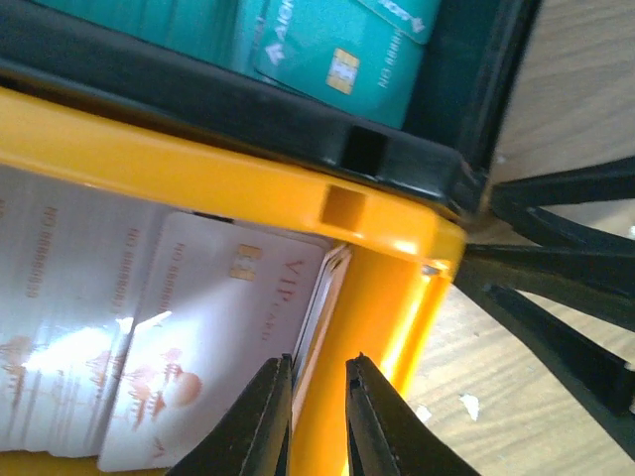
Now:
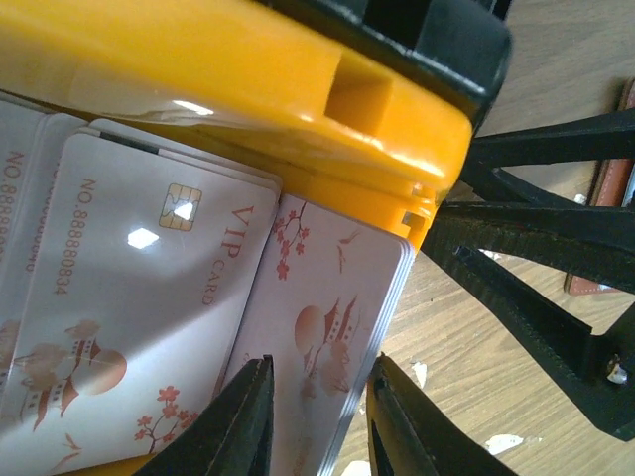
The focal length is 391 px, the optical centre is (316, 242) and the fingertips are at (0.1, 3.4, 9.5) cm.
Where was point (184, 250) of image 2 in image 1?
[247, 295]
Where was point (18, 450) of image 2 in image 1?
[123, 445]
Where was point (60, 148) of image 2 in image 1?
[161, 223]
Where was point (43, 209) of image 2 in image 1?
[148, 267]
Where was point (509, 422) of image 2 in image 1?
[581, 464]
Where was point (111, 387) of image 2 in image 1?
[189, 402]
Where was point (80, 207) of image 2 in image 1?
[173, 263]
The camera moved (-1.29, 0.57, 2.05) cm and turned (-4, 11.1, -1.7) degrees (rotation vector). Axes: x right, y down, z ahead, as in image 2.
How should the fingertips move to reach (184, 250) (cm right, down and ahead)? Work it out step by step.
In image 1: (247, 295)
Lens distortion: small, but the shift is too small to rely on once the turn is undone
Depth ≈ 9.9 cm
Right of the camera = (x - centre x) · depth / focal length = (184 - 316) · 9.9 / 391 = -3.3 cm
Down from the camera = (y - centre y) · depth / focal length = (250 - 242) · 9.9 / 391 = 0.2 cm
Offset = (right, down, depth) - fingertips = (-3.3, 0.2, 9.9) - (0.1, 3.4, 9.5) = (-3.4, -3.2, 0.4) cm
Between the fingers? no
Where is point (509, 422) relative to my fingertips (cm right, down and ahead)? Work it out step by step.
In image 1: (581, 464)
Lens distortion: small
Without the rotation = (581, 464) rotated by (4, -11.1, 1.7) degrees = (470, 416)
Shift in x = 470 - 509 = -39 px
Pixels from centre = 470 - 316 = 154 px
Depth = (focal length · move right - pixels from centre · move ahead) / shift = (391 · (-1.29) - 154 · 2.05) / (-39) = (-504.39 - 315.7) / (-39) = -820.09 / (-39) = 21.0 cm
Right of the camera ≈ 10.5 cm
Down from the camera ≈ 9.9 cm
Offset = (right, down, depth) - fingertips = (10.5, 9.9, 21.0) - (0.1, 3.4, 9.5) = (10.4, 6.5, 11.5) cm
Between the fingers? no
